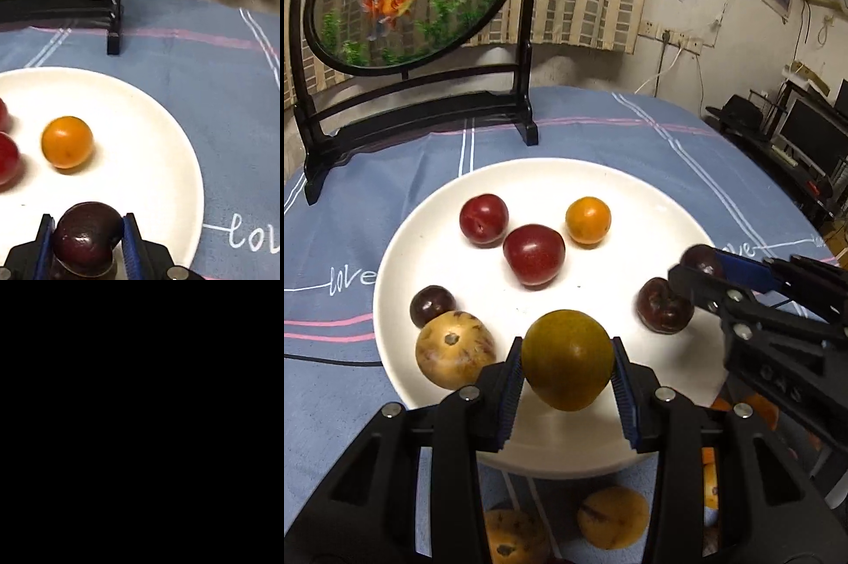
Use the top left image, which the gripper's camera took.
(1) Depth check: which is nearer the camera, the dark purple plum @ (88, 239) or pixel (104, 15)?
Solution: the dark purple plum @ (88, 239)
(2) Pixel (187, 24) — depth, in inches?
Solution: around 16 inches
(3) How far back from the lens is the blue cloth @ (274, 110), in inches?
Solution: around 10 inches
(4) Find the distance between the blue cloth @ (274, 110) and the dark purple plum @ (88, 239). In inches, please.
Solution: around 9 inches
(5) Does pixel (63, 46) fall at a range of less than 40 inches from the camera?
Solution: yes
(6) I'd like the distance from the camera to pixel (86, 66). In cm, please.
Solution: around 33 centimetres
